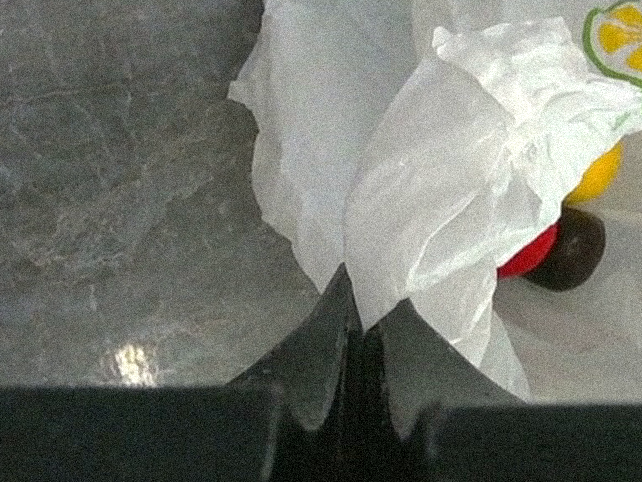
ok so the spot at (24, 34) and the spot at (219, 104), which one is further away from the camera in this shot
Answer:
spot at (219, 104)
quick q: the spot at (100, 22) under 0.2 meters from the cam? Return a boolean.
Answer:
False
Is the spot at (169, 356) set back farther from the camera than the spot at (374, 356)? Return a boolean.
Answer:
True
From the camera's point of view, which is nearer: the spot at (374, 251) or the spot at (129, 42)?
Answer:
spot at (374, 251)
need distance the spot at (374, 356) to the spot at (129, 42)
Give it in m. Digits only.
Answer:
0.283
